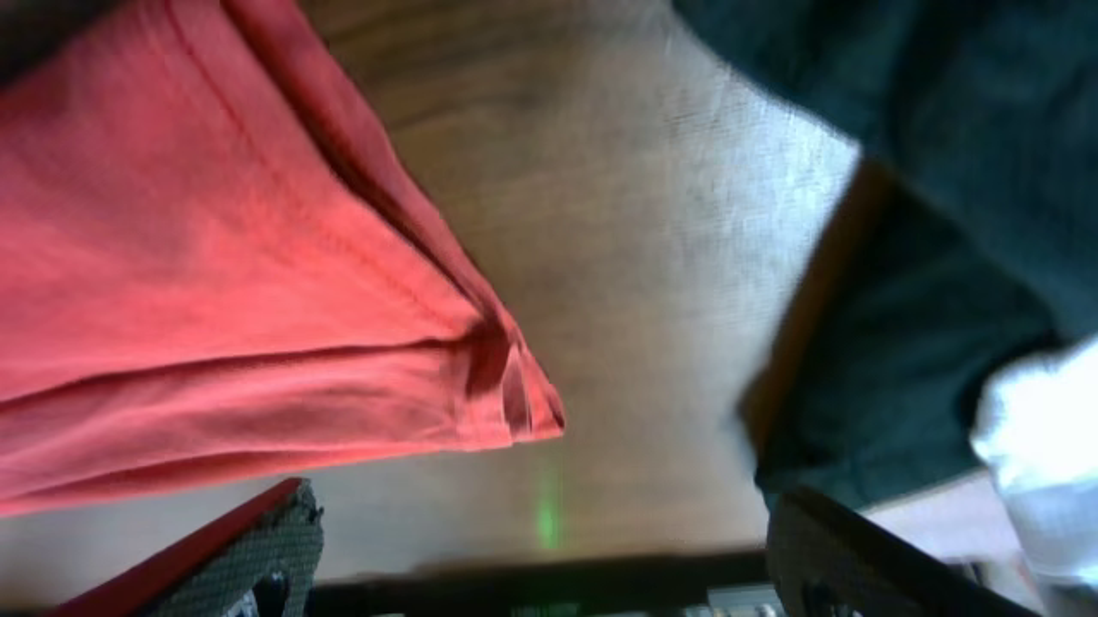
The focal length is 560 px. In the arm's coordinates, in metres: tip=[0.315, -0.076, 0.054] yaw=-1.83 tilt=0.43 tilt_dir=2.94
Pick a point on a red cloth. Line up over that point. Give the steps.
Red cloth: pixel (258, 324)
Spot straight below the gripper: (537, 250)
Offset right in the picture ~ -0.069 m
Offset up in the picture ~ -0.012 m
Picture right, in the arm's axes = (cos(yaw), sin(yaw)) = (cos(-1.83), sin(-1.83)) = (-0.256, -0.967)
Picture up, in the arm's axes = (-sin(yaw), cos(yaw)) = (0.967, -0.256)
Move = offset right * picture right + offset up * picture up = -0.069 * (-0.256, -0.967) + (-0.012) * (0.967, -0.256) = (0.006, 0.070) m
Target = tip + move = (0.315, -0.076) + (0.006, 0.070) = (0.321, -0.006) m
Length of the move = sqrt(0.006**2 + 0.070**2) = 0.070 m
Lined up to begin with (within 0.02 m)? 0.070 >= 0.02, so no
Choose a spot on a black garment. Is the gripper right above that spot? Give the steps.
Black garment: pixel (954, 83)
Spot straight below the gripper: (537, 250)
Offset right in the picture ~ 0.064 m
Offset up in the picture ~ 0.053 m
Picture right, in the arm's axes = (cos(yaw), sin(yaw)) = (cos(-1.83), sin(-1.83)) = (-0.256, -0.967)
Picture up, in the arm's axes = (-sin(yaw), cos(yaw)) = (0.967, -0.256)
Move = offset right * picture right + offset up * picture up = 0.064 * (-0.256, -0.967) + 0.053 * (0.967, -0.256) = (0.035, -0.075) m
Target = tip + move = (0.315, -0.076) + (0.035, -0.075) = (0.350, -0.151) m
Length of the move = sqrt(0.035**2 + (-0.075)**2) = 0.083 m
Lined up (within 0.02 m)? 0.083 >= 0.02, so no
